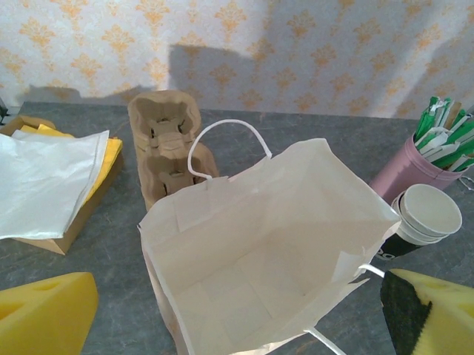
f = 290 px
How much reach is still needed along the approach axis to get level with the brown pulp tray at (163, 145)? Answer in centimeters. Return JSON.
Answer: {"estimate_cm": 33.3}
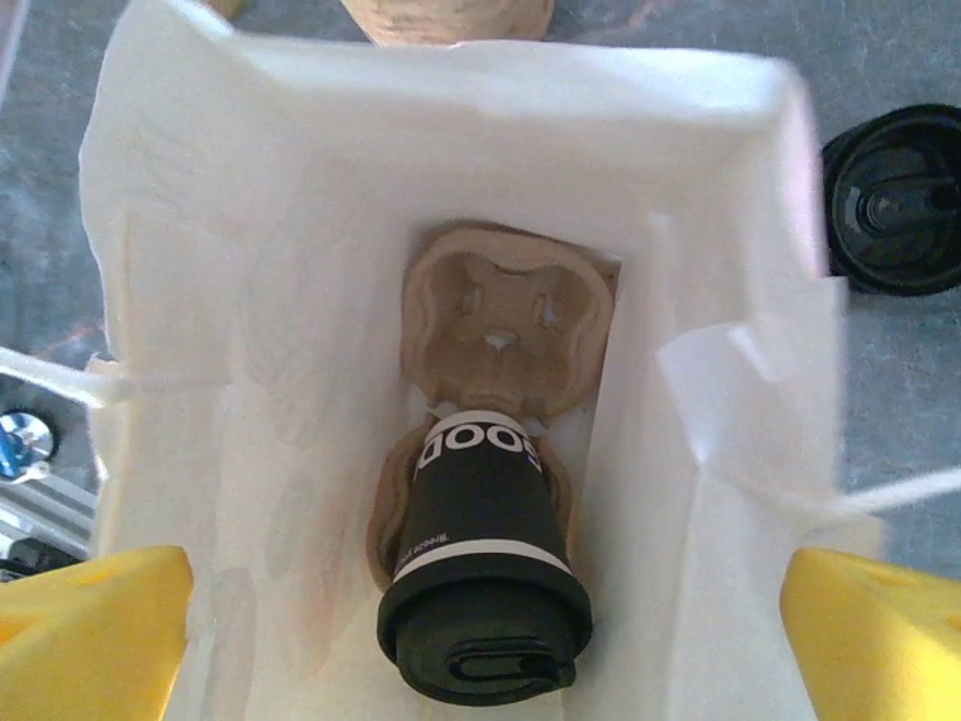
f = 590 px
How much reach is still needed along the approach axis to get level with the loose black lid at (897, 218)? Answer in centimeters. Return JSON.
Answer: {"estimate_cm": 22.7}
